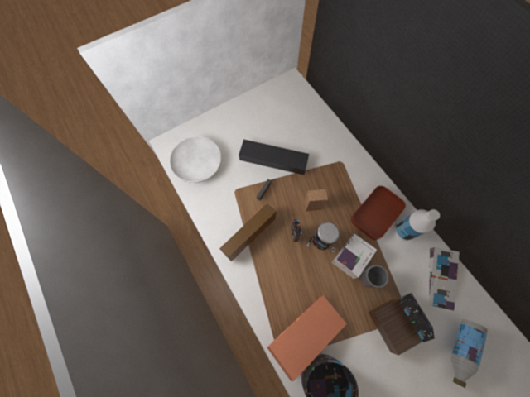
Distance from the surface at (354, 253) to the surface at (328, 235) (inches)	4.5
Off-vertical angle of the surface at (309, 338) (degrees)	72
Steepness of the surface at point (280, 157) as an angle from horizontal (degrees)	0
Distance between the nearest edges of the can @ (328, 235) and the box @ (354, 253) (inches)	1.4
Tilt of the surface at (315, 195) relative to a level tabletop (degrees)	1
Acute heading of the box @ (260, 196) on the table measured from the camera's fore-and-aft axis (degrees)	32
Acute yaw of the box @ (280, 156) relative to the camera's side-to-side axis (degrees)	15
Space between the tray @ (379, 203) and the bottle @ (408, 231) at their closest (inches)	0.5
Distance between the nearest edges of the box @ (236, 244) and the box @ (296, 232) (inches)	2.5
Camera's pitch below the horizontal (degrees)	70
